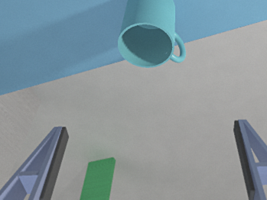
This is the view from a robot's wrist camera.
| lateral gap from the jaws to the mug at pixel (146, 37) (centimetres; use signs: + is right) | -2.6 |
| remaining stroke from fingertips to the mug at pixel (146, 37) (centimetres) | 37.9 |
